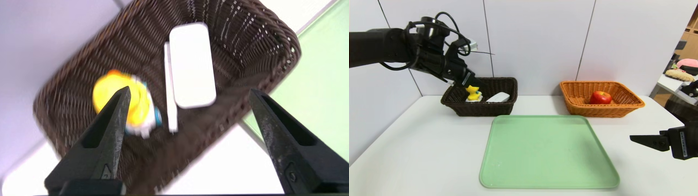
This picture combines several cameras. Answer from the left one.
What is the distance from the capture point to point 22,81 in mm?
223

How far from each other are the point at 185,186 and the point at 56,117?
0.214 meters

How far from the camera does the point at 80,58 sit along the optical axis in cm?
23.2

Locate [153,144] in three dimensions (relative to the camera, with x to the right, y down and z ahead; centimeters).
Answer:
(-3.4, 7.6, 29.5)

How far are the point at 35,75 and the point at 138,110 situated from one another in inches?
5.35

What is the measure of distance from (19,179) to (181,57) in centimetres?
38.7

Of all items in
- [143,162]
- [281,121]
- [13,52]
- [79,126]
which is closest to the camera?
[281,121]

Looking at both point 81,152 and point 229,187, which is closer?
point 81,152

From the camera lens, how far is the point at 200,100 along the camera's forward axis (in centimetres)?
26.1

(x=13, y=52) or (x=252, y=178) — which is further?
(x=252, y=178)

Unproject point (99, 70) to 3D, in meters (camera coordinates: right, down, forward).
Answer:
(-0.110, -0.041, 0.265)

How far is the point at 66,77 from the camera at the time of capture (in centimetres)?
23.8

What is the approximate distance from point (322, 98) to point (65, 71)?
14.50 inches

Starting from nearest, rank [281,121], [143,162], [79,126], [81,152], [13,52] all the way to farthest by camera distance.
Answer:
[81,152], [281,121], [13,52], [79,126], [143,162]

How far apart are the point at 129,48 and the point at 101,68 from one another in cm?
5.1

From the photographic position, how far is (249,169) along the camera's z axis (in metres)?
0.270

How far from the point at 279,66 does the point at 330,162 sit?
147 mm

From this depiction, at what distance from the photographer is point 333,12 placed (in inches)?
11.29

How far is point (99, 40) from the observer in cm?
23.2

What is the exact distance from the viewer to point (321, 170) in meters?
0.066

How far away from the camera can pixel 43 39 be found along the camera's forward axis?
0.199 m

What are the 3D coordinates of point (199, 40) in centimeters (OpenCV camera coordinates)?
(3.8, -8.8, 27.4)

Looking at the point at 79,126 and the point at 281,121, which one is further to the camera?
the point at 79,126
